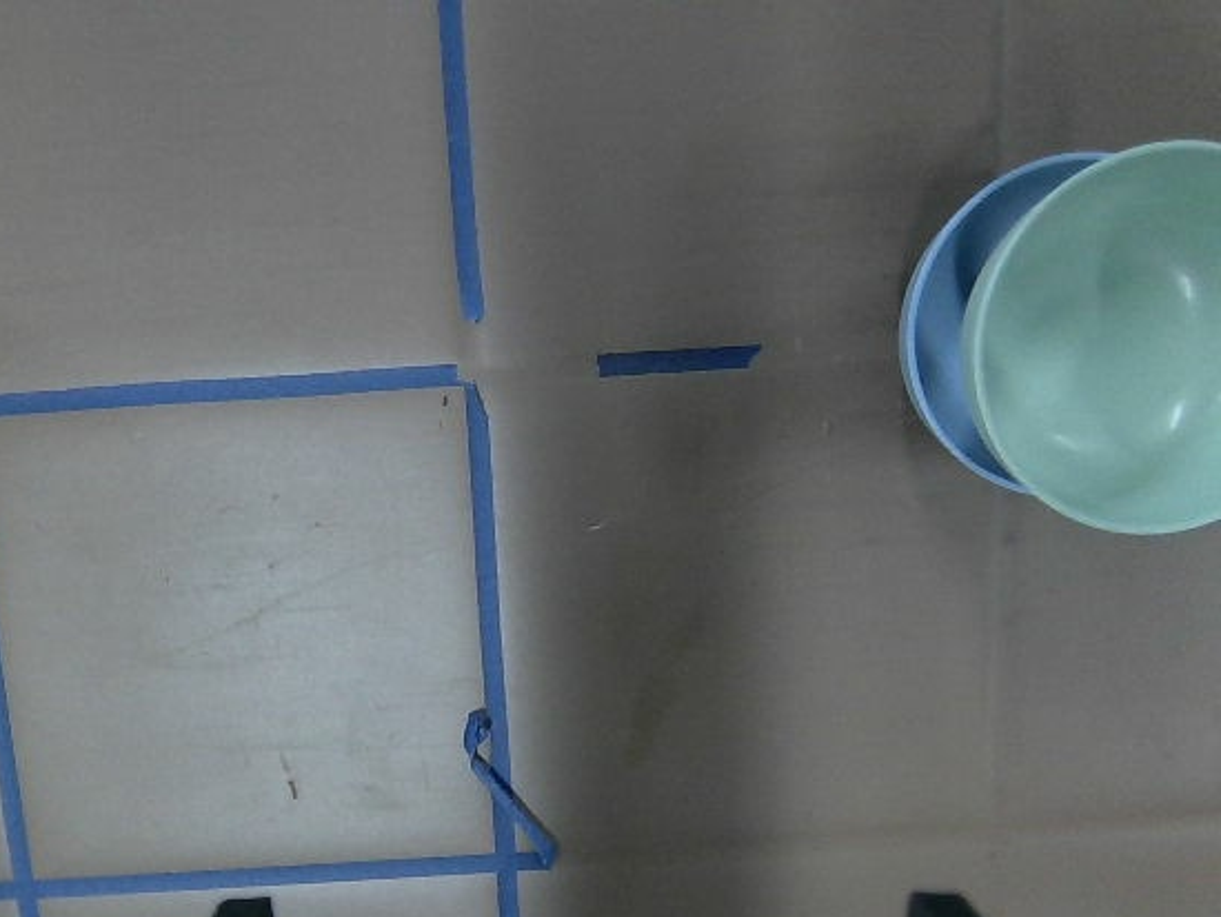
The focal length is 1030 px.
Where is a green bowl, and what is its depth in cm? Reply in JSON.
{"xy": [1095, 305], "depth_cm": 44.3}
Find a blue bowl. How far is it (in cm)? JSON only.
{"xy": [946, 271], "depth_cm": 41.2}
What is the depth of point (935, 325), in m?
0.416
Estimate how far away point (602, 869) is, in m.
0.502
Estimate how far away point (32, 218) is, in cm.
45.2
